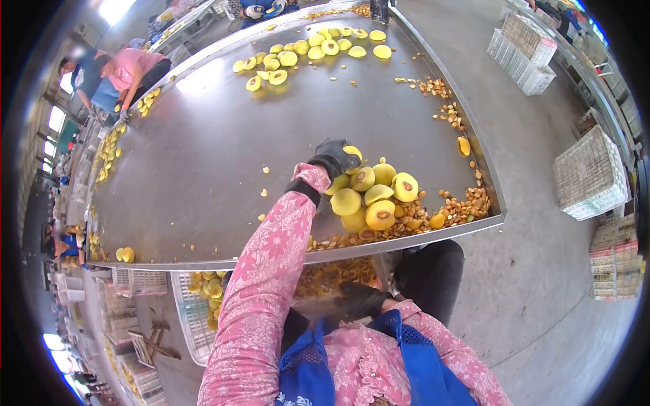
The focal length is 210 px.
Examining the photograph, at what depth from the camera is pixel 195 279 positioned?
724mm

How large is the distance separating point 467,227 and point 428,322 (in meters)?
0.21

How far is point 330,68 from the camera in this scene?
56.8cm

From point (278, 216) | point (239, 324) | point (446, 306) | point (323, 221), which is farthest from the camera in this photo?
point (323, 221)

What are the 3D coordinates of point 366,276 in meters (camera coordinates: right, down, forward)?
(0.114, 0.243, 0.712)

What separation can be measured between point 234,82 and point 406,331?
0.93 metres

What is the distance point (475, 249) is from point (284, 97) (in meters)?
0.93

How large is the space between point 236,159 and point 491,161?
26.18 inches

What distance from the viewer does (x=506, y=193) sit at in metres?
0.73

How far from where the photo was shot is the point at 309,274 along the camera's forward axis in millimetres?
760

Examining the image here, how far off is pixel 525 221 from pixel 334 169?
40.60 inches

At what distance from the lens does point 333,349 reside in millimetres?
279

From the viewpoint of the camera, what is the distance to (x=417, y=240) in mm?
377

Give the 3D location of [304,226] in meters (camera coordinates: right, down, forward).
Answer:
(-0.048, 0.028, 0.329)

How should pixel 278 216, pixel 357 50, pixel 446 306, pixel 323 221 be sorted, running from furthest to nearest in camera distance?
pixel 357 50 > pixel 323 221 > pixel 446 306 > pixel 278 216

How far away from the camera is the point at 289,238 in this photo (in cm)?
29.5

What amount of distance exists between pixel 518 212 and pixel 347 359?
1.02 m

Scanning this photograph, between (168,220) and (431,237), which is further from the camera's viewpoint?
(168,220)

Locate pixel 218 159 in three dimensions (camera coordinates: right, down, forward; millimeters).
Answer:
(-351, -149, 544)

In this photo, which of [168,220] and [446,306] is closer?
[446,306]

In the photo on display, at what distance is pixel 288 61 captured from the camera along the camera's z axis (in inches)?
22.63

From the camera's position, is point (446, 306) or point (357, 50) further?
point (357, 50)

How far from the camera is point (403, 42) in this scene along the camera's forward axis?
54.7 centimetres
